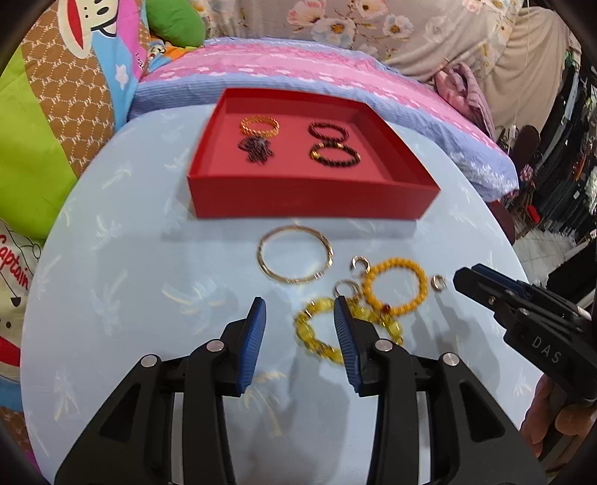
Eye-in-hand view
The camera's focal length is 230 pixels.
Where along the depth axis is the counter located at (130, 298), counting from the camera in centimetres? Leave out the unit.
14.0
Is pixel (224, 106) farther from the camera than the red tray located at (309, 197)? Write 1 for yes and 0 for no.
1
Depth reading at pixel (360, 288) in centimetres? Leave out the unit.
18.2
Pixel (422, 281) is how far from the camera in centimetres? Leave out the unit.
19.4
Tell me the distance between the camera and pixel (268, 266). In centimetres, please. Leave out the unit.
18.0
